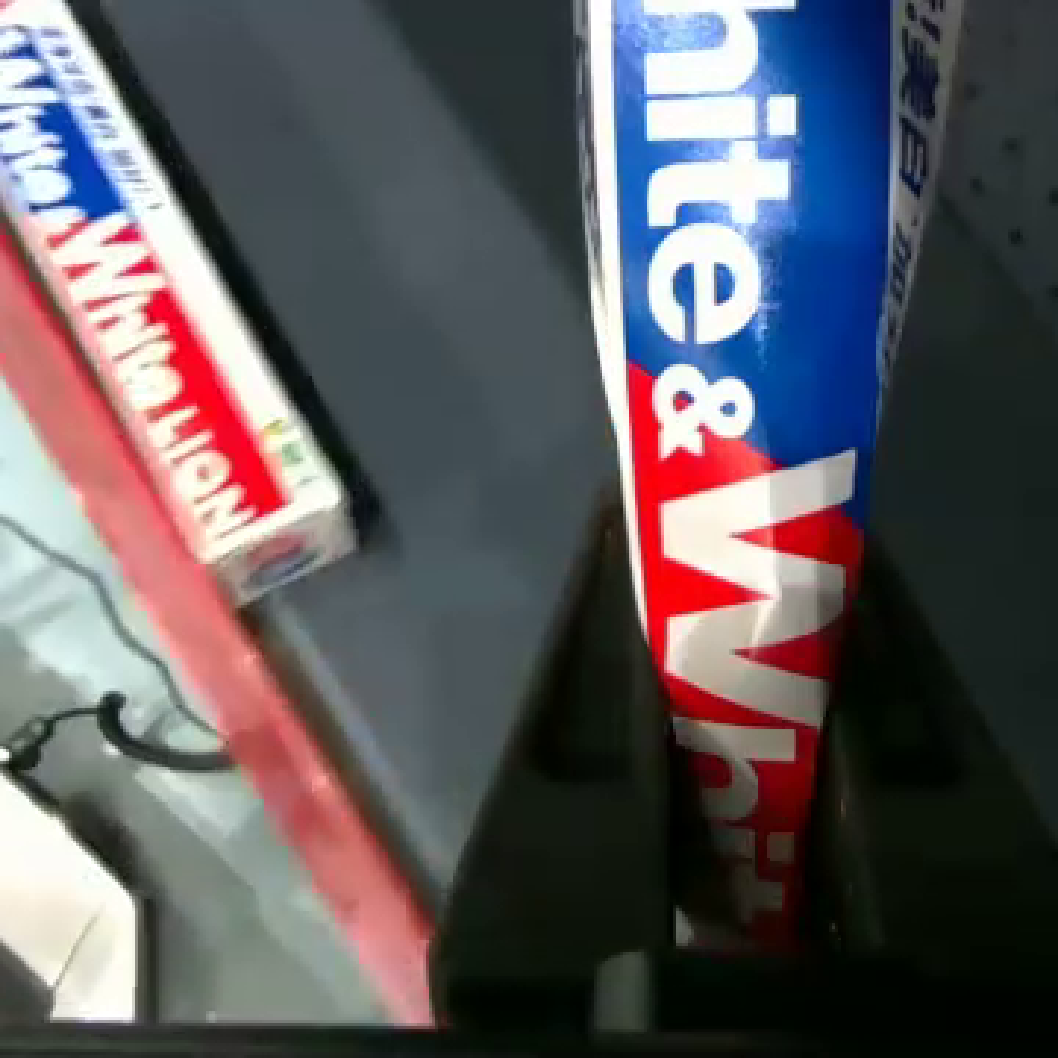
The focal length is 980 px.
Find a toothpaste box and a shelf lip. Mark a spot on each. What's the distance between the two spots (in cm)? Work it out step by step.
Toothpaste box: at (245, 480), depth ≈ 23.2 cm
Shelf lip: at (304, 792), depth ≈ 25.3 cm
Difference in the image plane ≈ 8.0 cm
Depth difference = 25.3 - 23.2 = 2.1 cm
Total distance = √(difference in the image plane² + depth difference²) = √(8.0² + 2.1²) = 8.3 cm
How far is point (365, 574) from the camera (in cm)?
27.3
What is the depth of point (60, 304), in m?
0.238
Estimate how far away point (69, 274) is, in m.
0.240
